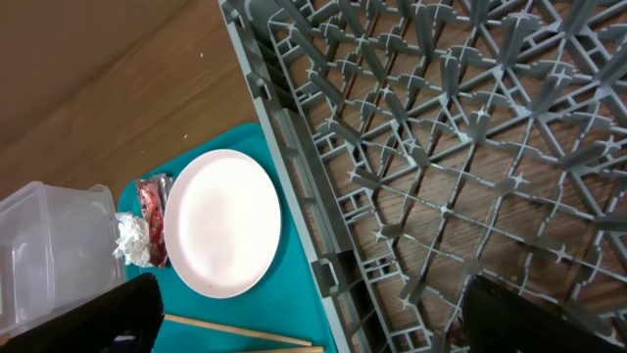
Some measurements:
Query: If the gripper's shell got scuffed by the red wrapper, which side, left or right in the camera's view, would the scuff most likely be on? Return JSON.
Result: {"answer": "left"}
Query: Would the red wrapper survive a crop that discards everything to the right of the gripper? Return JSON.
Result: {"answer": "yes"}
